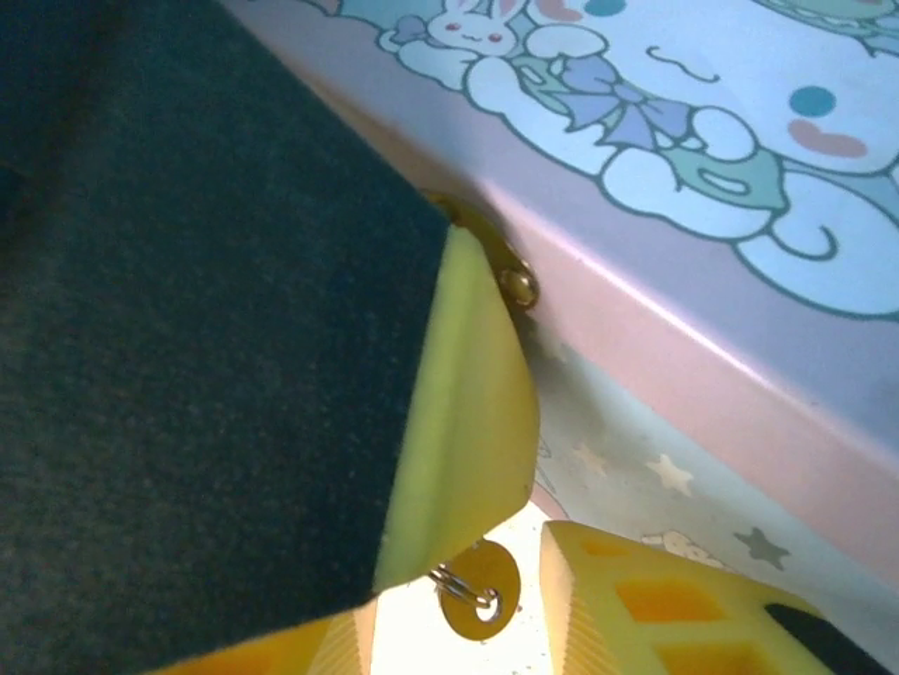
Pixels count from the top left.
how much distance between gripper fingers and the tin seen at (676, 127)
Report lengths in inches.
2.8
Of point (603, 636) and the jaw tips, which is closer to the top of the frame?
the jaw tips
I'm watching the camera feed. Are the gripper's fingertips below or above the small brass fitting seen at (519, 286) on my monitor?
below
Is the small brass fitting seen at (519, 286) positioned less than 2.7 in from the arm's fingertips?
yes
